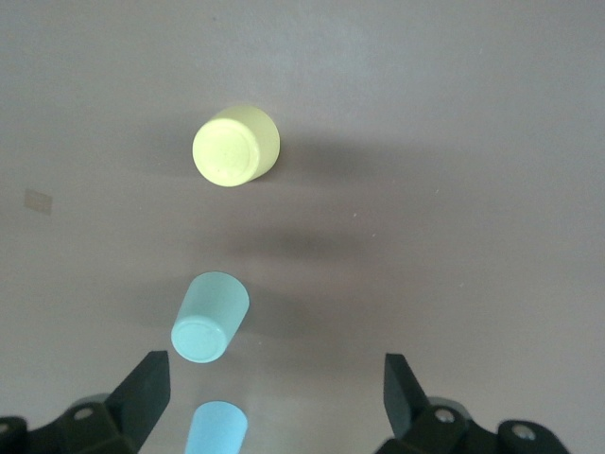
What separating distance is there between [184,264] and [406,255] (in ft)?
0.85

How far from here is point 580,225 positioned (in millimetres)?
402

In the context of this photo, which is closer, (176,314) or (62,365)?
(176,314)

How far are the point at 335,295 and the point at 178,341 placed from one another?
182 mm

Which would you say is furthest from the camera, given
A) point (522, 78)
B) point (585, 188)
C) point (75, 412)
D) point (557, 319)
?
point (557, 319)

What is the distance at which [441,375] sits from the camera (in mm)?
473

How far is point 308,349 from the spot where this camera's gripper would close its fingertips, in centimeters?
31.5

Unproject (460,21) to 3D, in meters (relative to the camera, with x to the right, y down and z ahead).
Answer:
(0.146, -0.194, 0.339)

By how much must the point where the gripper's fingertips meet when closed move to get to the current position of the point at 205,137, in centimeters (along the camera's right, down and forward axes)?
(-6.9, -13.3, 13.2)

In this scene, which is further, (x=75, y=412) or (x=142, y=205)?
(x=142, y=205)

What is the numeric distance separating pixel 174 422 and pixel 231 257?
27.3 centimetres

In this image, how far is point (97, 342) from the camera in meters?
0.47

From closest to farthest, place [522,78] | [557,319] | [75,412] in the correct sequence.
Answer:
[75,412]
[522,78]
[557,319]

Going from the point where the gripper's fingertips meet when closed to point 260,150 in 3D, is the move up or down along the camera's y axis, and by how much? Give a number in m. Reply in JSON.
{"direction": "up", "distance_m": 0.125}

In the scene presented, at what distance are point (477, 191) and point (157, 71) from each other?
353 mm

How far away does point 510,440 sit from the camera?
94mm

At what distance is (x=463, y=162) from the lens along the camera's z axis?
0.38 meters

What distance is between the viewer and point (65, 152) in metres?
0.39

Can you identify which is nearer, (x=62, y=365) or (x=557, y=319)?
(x=557, y=319)

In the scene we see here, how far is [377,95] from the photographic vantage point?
36.2 cm

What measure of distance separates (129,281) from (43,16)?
11.14 inches

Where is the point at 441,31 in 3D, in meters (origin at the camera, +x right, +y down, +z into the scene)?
(0.129, -0.186, 0.342)

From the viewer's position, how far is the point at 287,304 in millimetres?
443

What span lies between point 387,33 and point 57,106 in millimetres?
338

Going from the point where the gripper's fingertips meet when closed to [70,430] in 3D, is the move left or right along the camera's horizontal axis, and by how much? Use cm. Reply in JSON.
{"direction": "left", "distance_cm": 5.3}

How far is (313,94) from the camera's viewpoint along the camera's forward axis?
36.3cm

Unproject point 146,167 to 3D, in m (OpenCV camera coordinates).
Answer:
(-0.170, -0.065, 0.391)
